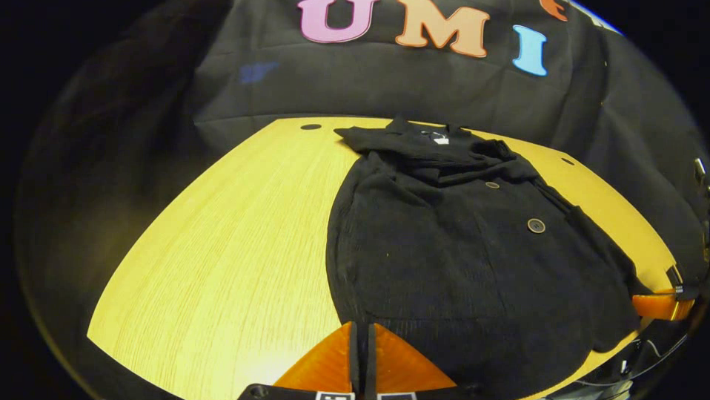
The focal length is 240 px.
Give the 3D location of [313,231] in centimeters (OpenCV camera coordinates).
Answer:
(-4.1, 3.3, 22.1)

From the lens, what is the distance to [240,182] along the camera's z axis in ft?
1.02

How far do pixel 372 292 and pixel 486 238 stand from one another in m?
0.13

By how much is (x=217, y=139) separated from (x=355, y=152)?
0.71m

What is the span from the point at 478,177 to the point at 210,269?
1.174 feet

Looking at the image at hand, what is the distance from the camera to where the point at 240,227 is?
0.731 ft

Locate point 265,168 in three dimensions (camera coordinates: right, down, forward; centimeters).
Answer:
(-14.0, -6.0, 34.9)

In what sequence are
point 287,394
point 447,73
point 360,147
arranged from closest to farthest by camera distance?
point 287,394 < point 360,147 < point 447,73

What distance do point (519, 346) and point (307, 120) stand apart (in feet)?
2.28

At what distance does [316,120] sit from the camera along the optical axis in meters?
0.63

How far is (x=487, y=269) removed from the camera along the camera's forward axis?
0.18 meters

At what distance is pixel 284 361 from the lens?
0.358 feet

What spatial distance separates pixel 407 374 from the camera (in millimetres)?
72

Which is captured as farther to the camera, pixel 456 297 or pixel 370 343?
pixel 456 297

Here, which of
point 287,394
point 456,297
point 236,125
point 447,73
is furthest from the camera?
point 236,125

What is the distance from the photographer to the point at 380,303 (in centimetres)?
15.3

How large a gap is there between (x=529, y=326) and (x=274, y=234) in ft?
0.81

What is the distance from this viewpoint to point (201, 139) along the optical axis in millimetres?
782

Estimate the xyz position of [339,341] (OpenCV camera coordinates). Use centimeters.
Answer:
(-1.0, 8.4, 10.3)

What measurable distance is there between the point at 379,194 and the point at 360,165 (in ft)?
0.28

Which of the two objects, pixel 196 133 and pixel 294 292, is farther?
pixel 196 133

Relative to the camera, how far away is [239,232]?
0.22 m
